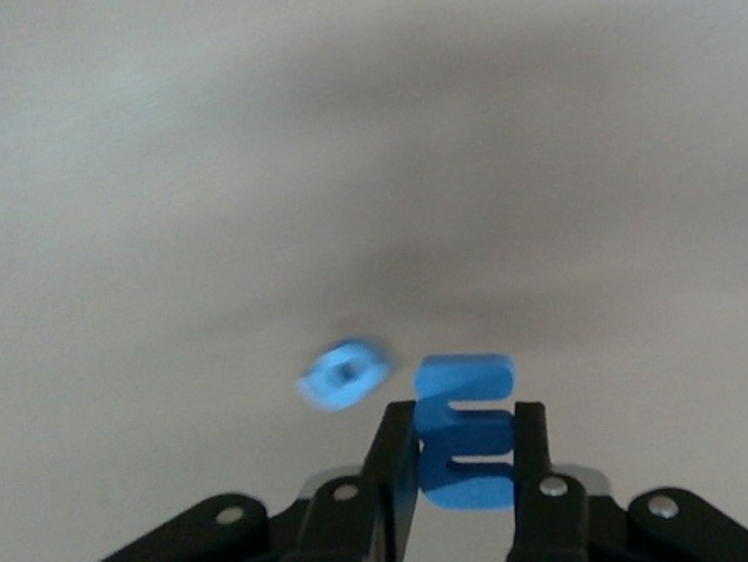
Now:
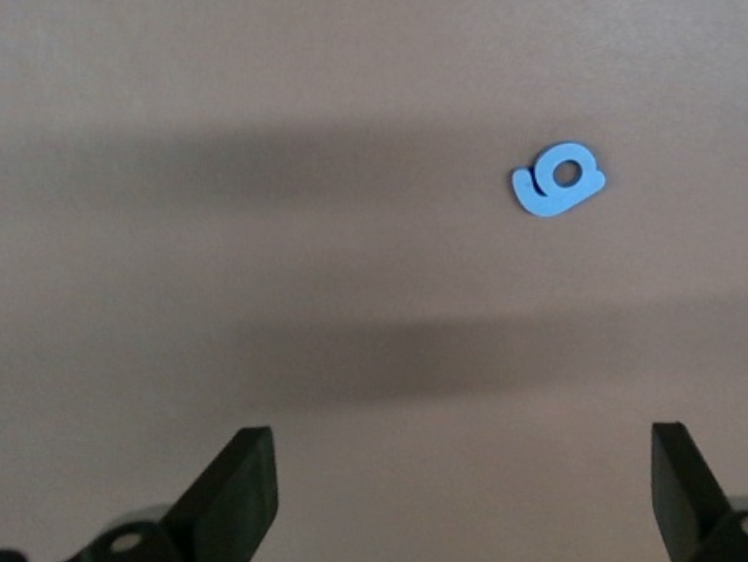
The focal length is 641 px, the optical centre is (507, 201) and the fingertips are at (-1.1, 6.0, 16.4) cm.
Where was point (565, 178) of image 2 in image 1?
[352, 372]
